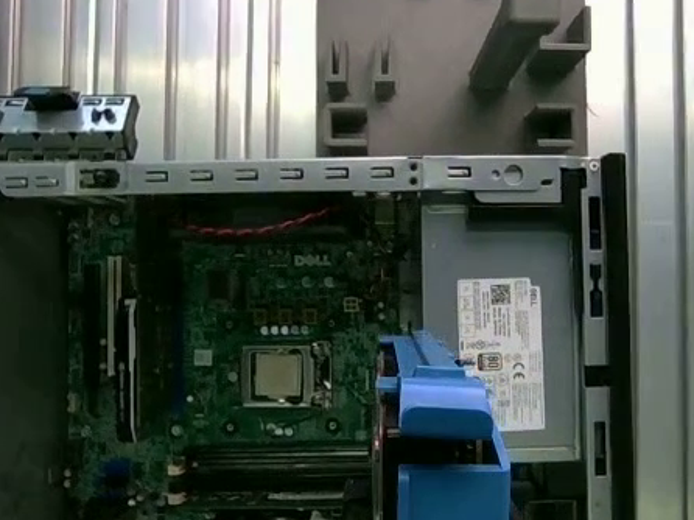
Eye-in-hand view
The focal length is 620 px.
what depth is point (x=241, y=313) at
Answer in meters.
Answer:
0.457 m
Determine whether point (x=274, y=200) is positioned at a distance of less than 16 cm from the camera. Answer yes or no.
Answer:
No
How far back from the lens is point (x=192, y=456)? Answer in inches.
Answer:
17.8 in
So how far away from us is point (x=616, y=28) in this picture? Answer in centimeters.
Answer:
46.8 cm
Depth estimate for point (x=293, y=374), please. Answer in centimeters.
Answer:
44.8 cm
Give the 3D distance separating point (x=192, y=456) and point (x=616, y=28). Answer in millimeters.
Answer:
458 mm
